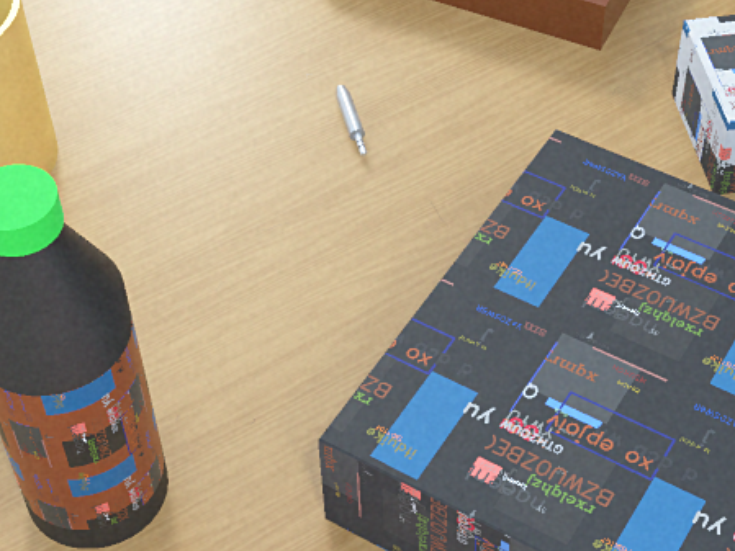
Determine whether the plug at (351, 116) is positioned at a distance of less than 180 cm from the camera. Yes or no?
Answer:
Yes.
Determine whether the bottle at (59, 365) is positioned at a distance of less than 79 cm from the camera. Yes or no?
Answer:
Yes.
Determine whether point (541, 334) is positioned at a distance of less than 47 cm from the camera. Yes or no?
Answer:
No.
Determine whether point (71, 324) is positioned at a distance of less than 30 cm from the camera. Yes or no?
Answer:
No.
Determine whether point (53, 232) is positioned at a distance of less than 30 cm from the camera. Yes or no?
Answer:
No.
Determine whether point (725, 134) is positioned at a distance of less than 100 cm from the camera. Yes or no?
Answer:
Yes.
